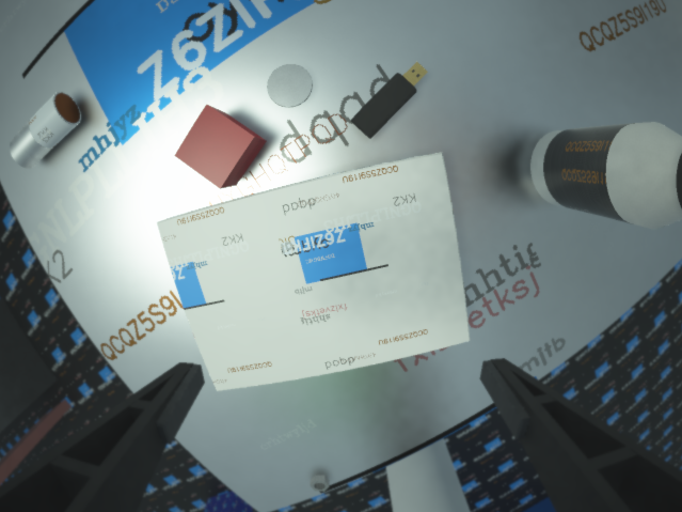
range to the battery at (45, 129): 16cm
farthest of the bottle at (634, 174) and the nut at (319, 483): The nut
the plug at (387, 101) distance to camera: 17cm
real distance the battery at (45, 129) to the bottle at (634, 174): 30cm
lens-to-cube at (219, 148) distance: 16cm
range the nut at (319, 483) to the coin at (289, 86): 28cm
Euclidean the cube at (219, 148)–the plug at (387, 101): 9cm
